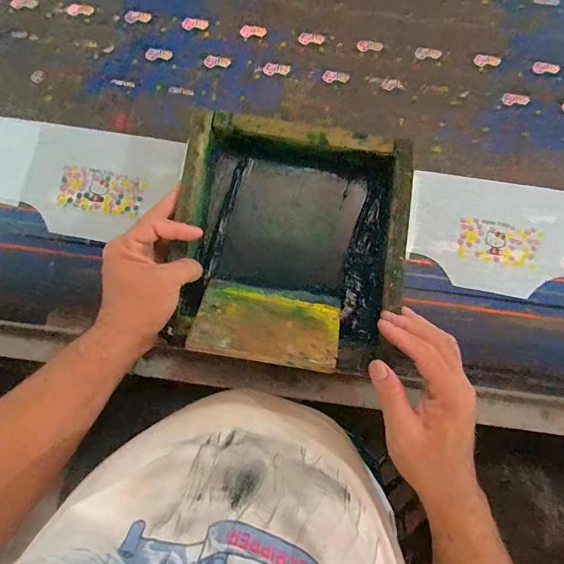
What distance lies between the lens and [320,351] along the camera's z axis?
399 millimetres

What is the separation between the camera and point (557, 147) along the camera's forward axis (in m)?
0.49

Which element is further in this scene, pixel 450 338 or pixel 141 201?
pixel 141 201

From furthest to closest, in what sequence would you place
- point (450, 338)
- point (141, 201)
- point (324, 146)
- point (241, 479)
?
point (141, 201) > point (324, 146) > point (450, 338) > point (241, 479)

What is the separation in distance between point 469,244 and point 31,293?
20.45 inches

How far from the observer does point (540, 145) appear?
1.607 feet

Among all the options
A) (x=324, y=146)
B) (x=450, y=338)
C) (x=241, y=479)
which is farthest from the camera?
(x=324, y=146)

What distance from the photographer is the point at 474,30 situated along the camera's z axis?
1.683 ft

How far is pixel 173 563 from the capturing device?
0.28 meters

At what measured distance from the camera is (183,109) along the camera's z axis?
1.678 ft

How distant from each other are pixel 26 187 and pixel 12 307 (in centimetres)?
14.4

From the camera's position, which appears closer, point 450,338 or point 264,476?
point 264,476

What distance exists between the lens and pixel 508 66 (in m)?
0.50

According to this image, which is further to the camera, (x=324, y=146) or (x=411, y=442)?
(x=324, y=146)

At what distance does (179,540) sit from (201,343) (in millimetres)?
162

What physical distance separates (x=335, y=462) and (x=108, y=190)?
394 millimetres

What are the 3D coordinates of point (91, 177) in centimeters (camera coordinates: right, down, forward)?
(-23.1, -12.8, 50.6)

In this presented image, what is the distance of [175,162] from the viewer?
0.49 m

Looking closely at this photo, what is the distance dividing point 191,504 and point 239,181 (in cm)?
33.1

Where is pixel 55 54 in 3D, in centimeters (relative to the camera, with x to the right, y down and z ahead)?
(-29.4, -29.7, 53.2)

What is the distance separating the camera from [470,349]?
0.48 m

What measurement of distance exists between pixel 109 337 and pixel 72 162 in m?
0.25

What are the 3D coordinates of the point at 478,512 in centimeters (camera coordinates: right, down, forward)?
(16.0, 18.5, 34.2)
